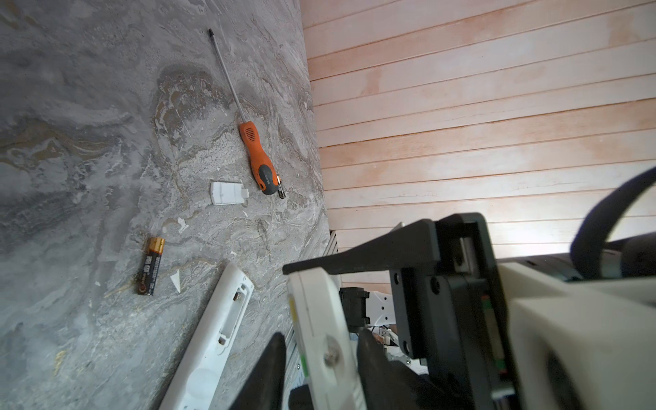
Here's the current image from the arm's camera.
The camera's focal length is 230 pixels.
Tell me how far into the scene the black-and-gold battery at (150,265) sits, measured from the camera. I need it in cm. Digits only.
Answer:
18.4
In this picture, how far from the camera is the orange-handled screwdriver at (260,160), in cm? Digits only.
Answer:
32.8
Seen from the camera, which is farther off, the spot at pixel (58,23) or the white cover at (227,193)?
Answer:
white cover at (227,193)
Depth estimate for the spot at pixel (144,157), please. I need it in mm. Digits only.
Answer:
191
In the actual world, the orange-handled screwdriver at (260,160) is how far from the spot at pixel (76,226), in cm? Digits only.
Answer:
20.9
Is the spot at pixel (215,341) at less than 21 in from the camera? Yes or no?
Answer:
Yes.
